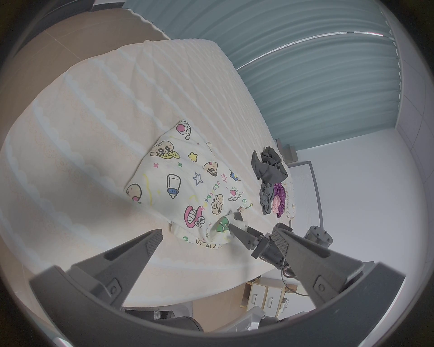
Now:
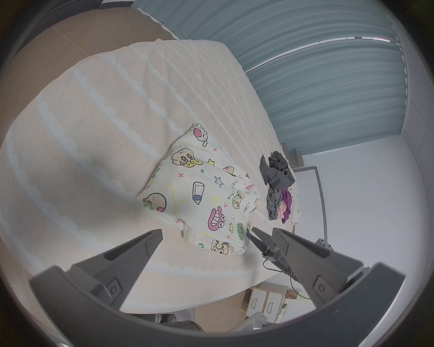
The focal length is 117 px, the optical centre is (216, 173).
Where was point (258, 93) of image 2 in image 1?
[250, 89]
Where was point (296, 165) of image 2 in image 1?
[291, 160]
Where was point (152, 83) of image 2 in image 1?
[139, 84]
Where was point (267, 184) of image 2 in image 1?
[260, 179]
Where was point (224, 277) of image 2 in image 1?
[218, 271]
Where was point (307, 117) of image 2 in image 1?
[300, 112]
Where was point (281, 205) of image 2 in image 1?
[275, 199]
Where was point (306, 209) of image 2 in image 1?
[301, 203]
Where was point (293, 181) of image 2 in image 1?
[286, 175]
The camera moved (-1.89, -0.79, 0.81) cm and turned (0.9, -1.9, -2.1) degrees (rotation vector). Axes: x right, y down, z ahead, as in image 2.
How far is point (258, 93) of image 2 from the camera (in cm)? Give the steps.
Match in image 1: (250, 89)
Lens distortion: too large to triangulate
Depth ≈ 120.9 cm
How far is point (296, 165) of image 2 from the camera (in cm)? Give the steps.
Match in image 1: (291, 160)
Lens distortion: too large to triangulate
Depth ≈ 175.5 cm
